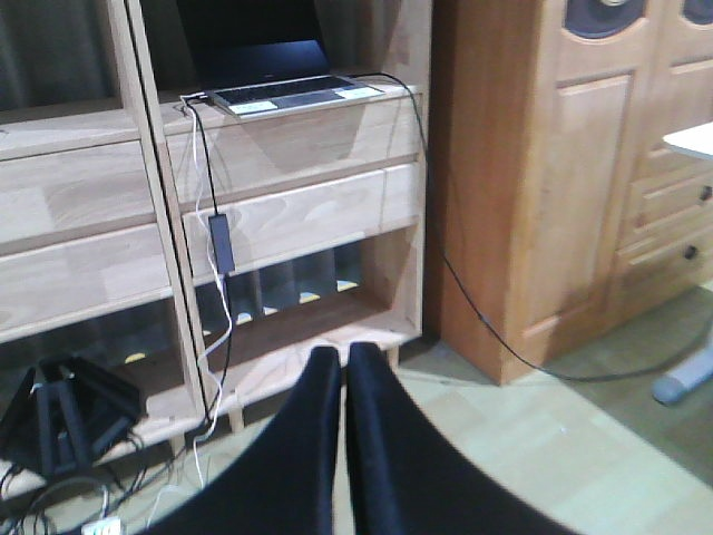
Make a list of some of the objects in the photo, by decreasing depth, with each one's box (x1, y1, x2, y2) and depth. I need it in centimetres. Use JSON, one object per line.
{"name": "brown wooden cabinet", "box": [427, 0, 713, 381], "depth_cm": 131.6}
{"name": "black cable", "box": [127, 432, 148, 490], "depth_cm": 119.4}
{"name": "open laptop", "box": [176, 0, 381, 116], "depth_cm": 117.9}
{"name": "white table", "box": [652, 123, 713, 405], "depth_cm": 116.0}
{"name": "light wooden shelf unit", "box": [128, 0, 431, 414], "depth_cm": 112.8}
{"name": "black plastic device", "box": [0, 356, 141, 479], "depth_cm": 111.7}
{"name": "black plastic device", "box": [208, 214, 235, 274], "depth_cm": 104.0}
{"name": "light wooden shelf unit", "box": [0, 0, 202, 445], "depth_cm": 96.4}

